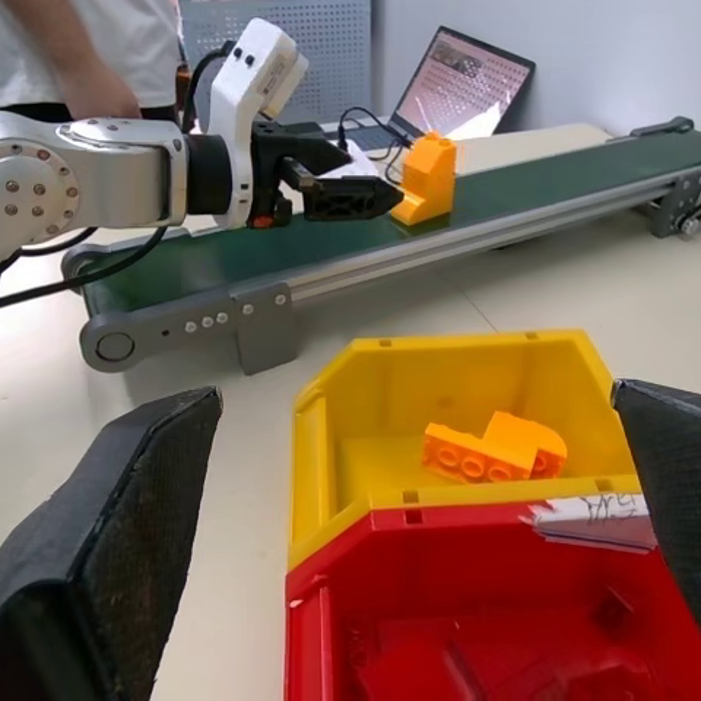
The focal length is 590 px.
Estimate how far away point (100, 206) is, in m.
0.327
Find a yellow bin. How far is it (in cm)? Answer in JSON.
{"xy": [365, 412], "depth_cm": 37.3}
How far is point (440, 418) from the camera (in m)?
0.380
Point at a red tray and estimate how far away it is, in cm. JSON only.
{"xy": [444, 602], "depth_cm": 27.6}
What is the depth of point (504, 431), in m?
0.343
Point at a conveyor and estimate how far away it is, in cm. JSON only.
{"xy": [216, 285], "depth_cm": 38.9}
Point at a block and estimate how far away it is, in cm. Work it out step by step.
Position in the image: (428, 186)
Edges: (418, 223), (441, 138)
Span in the image = √((441 − 418)² + (223 − 138)²) = 88 px
Actual span ≈ 6.6 cm
Distance = focal length × actual span ÷ span in the image = 590 × 6.6 ÷ 88 = 44.2 cm
